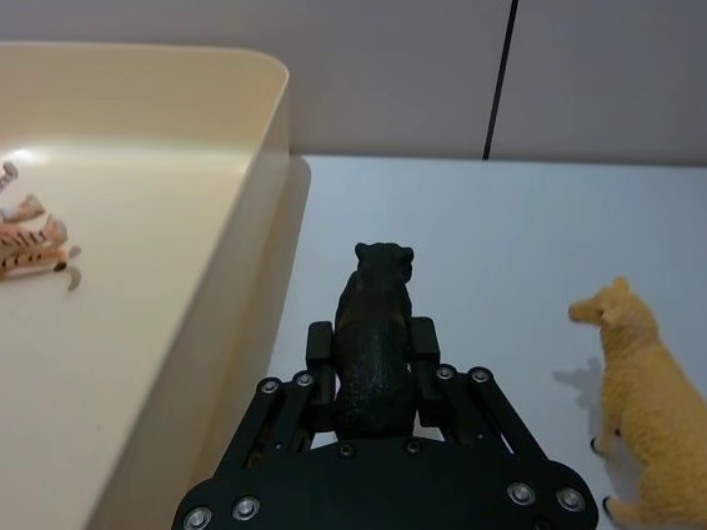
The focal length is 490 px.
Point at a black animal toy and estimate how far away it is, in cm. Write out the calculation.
Position in the image: (380, 289)
Edges: (332, 341), (410, 339)
Span in the image = sqrt((410 - 332)^2 + (341 - 339)^2) = 78 px
Real span ≈ 2.5 cm
Depth = focal length * real span / span in the image = 490 * 2.5 / 78 = 15.7 cm
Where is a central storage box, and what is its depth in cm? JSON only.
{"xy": [230, 295], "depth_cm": 21.4}
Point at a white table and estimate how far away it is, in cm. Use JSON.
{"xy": [511, 246], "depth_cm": 32.0}
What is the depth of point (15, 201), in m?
0.332
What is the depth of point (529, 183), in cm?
37.7
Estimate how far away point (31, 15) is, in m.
0.334
